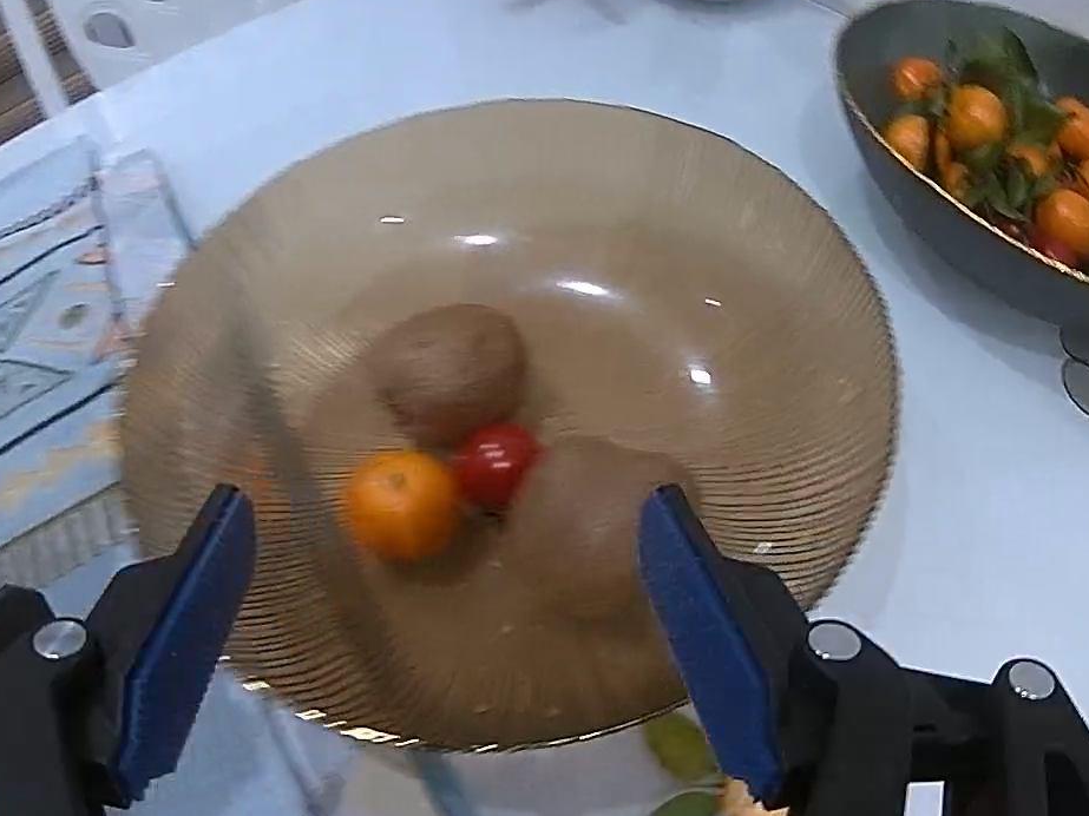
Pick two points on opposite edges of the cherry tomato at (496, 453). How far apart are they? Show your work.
True span ≈ 3.3 cm
Endpoints: (468, 503), (515, 422)
Span in the image = √((515 − 468)² + (503 − 422)²) = 94 px
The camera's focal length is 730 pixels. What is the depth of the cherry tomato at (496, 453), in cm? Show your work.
Distance from the camera = focal length × true span / span in the image = 730 × 3.3 / 94 = 25.6 cm
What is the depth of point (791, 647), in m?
0.073
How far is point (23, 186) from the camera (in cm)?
50.3
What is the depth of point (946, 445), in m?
0.249
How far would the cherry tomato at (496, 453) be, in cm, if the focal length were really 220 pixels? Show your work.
Distance from the camera = focal length × true span / span in the image = 220 × 3.3 / 94 = 7.7 cm
